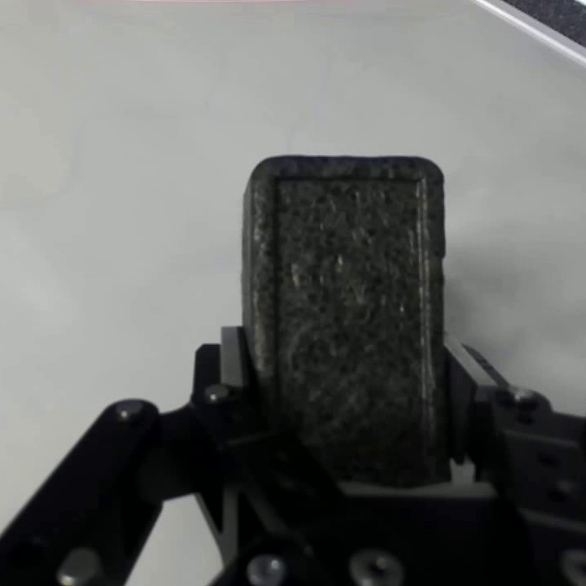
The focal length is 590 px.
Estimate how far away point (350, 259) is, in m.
0.14
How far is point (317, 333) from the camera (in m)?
0.14
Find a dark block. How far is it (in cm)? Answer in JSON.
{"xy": [351, 325], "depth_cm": 14.3}
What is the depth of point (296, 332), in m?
0.14
